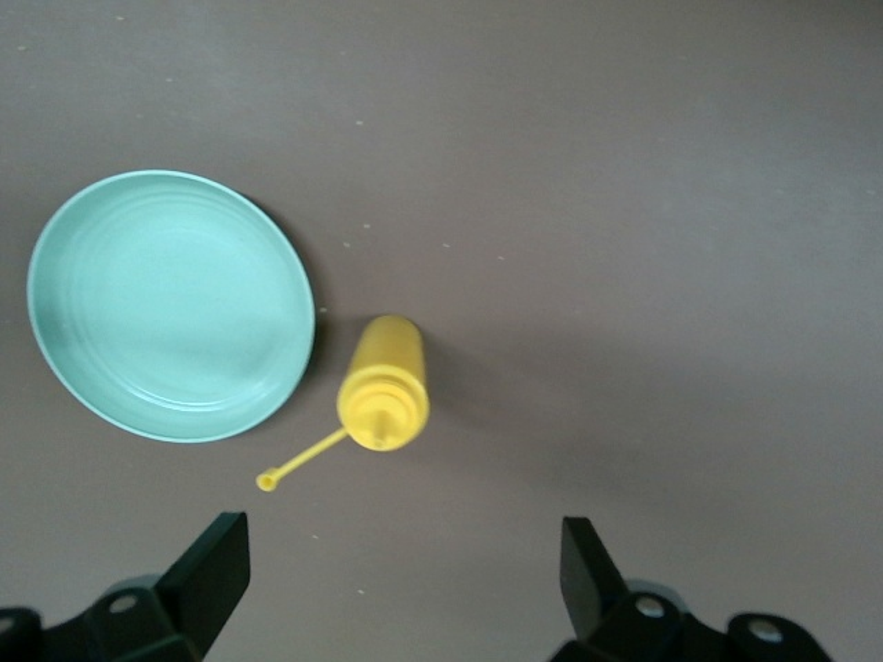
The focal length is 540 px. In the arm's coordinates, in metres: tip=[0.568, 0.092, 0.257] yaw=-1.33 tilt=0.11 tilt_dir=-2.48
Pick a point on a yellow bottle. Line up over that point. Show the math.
Yellow bottle: at (381, 396)
Where the gripper would land: (411, 401)
Error right in the image ≈ -0.016 m
Error up in the image ≈ 0.004 m
Image right, in the arm's axes = (cos(yaw), sin(yaw)) = (cos(-1.33), sin(-1.33)) = (0.238, -0.971)
Image up, in the arm's axes = (-sin(yaw), cos(yaw)) = (0.971, 0.238)
Move = error right × image right + error up × image up = -0.016 × (0.238, -0.971) + 0.004 × (0.971, 0.238) = (0.000, 0.016) m
Target = tip + move = (0.568, 0.092) + (0.000, 0.016) = (0.568, 0.108) m
Length of the move = √(0.000² + 0.016²) = 0.016 m
Lined up already (within 0.02 m)? 0.016 < 0.02, so yes
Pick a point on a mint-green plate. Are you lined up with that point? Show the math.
Mint-green plate: at (170, 299)
Where the gripper would land: (411, 401)
Error right in the image ≈ -0.180 m
Error up in the image ≈ 0.036 m
Image right, in the arm's axes = (cos(yaw), sin(yaw)) = (cos(-1.33), sin(-1.33)) = (0.238, -0.971)
Image up, in the arm's axes = (-sin(yaw), cos(yaw)) = (0.971, 0.238)
Move = error right × image right + error up × image up = -0.180 × (0.238, -0.971) + 0.036 × (0.971, 0.238) = (-0.008, 0.183) m
Target = tip + move = (0.568, 0.092) + (-0.008, 0.183) = (0.560, 0.275) m
Length of the move = √((-0.008)² + 0.183²) = 0.183 m
Lined up (within 0.02 m)? 0.183 ≥ 0.02, so no
